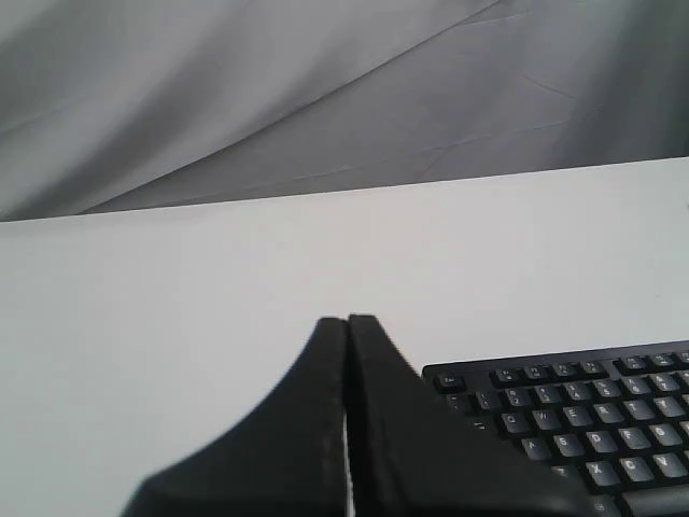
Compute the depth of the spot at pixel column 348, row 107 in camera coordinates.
94.1 centimeters
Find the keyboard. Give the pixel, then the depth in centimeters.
column 581, row 414, 32.5 centimeters
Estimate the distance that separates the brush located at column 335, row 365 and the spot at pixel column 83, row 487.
Not in this picture
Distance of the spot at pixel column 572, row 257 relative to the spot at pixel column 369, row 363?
45.6 centimeters
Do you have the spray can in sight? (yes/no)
No
